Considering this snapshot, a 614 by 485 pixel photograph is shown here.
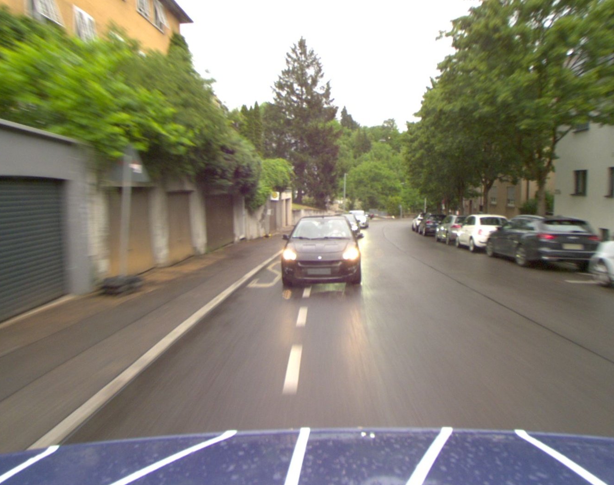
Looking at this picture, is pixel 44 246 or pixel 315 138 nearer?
pixel 44 246

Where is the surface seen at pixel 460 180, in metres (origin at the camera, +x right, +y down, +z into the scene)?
(10.90, -4.44, 29.70)

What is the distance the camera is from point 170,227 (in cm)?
1188

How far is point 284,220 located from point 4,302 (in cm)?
2746

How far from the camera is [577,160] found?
1997 centimetres

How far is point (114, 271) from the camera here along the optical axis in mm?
8854

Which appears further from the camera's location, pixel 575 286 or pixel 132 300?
pixel 575 286

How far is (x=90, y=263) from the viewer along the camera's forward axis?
307 inches

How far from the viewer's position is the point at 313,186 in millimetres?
50841

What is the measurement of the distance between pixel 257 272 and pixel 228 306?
4.11m

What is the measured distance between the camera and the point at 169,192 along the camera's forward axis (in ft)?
37.1

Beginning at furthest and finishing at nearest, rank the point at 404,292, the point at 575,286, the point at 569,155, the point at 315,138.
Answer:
the point at 315,138
the point at 569,155
the point at 575,286
the point at 404,292

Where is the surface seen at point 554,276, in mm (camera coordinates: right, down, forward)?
(6251, 854, 10744)

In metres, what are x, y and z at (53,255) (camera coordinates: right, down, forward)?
(-4.19, 0.20, 6.90)

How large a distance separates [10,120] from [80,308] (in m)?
3.66

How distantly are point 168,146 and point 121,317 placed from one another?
3954 mm

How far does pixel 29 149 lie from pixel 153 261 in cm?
495

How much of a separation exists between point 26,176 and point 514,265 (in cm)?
1270

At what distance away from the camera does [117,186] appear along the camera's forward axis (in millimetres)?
7783

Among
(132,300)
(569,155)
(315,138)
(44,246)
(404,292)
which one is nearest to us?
(44,246)

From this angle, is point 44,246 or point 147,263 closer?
point 44,246

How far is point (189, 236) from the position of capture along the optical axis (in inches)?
527

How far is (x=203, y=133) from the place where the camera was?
34.4 feet
